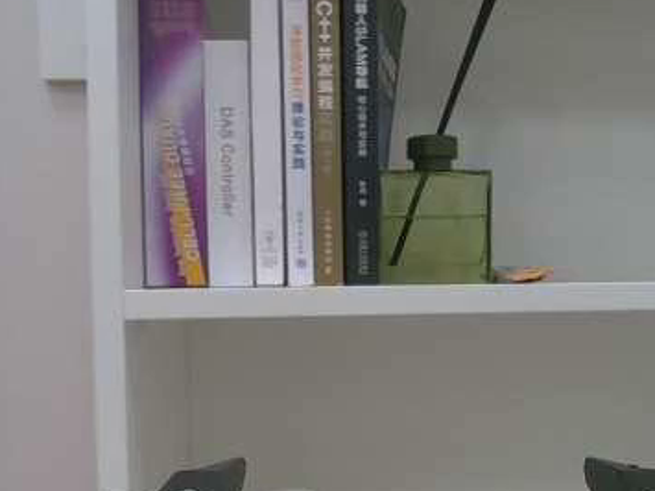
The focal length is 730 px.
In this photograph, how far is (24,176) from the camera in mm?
693

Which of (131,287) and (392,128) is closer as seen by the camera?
(131,287)

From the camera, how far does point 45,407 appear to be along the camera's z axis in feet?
2.245

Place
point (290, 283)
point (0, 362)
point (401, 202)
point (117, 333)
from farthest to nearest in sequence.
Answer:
1. point (0, 362)
2. point (401, 202)
3. point (290, 283)
4. point (117, 333)

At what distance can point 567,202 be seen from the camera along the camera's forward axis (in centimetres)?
69.9

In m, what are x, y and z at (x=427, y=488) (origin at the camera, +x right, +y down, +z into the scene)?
(0.096, 0.235, 0.682)

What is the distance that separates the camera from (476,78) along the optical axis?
2.303 feet

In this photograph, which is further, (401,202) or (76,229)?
(76,229)

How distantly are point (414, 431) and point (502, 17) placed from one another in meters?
0.407

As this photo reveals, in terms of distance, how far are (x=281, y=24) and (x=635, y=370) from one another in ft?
1.545

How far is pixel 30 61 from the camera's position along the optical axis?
2.291 feet

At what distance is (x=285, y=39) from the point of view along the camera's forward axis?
508 mm

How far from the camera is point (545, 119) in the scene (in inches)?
27.66

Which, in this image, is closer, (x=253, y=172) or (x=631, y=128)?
(x=253, y=172)

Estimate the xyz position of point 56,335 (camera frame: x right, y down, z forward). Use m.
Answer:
(-0.251, 0.084, 0.688)

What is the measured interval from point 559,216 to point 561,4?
0.673ft

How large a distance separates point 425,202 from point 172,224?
19.4 cm

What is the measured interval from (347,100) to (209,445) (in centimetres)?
35.5

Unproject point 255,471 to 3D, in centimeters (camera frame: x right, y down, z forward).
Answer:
(-6.7, 21.2, 67.2)

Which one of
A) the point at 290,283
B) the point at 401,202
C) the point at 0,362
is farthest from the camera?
the point at 0,362

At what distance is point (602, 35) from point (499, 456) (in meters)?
0.423

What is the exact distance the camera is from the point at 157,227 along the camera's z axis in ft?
1.660

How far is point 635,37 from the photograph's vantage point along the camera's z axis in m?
0.708
